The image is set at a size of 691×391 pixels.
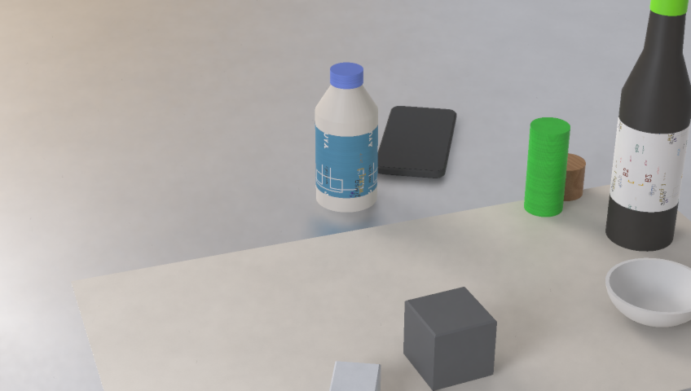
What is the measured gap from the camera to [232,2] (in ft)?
5.49

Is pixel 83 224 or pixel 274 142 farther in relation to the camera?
pixel 274 142

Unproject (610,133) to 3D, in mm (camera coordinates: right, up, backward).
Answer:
(275, 65, -1338)

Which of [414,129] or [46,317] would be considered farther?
[414,129]

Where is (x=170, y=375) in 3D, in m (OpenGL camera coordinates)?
(-0.132, -0.136, -0.974)

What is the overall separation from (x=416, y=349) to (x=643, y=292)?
21.8 cm

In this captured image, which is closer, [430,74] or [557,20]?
[430,74]

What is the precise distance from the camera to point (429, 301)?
0.97 m

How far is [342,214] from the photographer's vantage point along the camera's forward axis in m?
1.19

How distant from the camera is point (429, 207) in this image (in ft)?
3.94

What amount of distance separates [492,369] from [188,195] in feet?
1.26

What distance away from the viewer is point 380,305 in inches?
41.66

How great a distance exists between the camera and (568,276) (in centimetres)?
109.6

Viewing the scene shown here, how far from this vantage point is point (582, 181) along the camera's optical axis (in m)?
1.21

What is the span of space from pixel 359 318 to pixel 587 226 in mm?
254

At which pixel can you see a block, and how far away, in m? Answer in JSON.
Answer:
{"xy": [449, 338], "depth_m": 0.939}

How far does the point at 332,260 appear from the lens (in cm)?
111.9

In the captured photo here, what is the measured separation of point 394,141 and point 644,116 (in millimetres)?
305

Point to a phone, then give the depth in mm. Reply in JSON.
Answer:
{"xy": [416, 142], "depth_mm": 1301}
